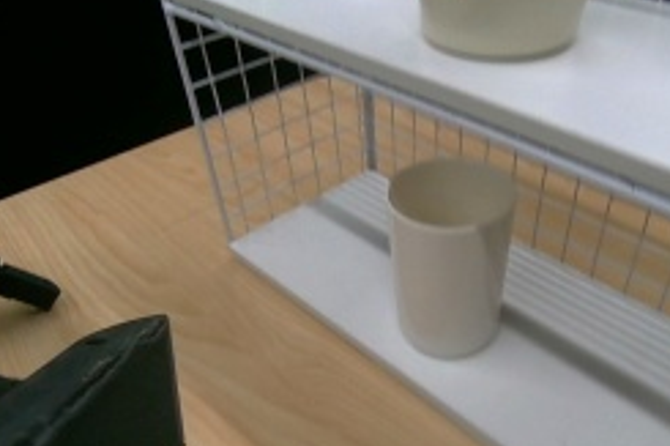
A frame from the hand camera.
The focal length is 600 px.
For a two-finger grasp, how wide is the white paper cup located at <449, 195>? Round it.
=> 0.06 meters
How long is the white paper cup located at <449, 195> at its longest point? Round it.
=> 0.12 meters
Find the distance between the white paper cup located at <449, 195> and the camera. Round it.
=> 0.36 meters
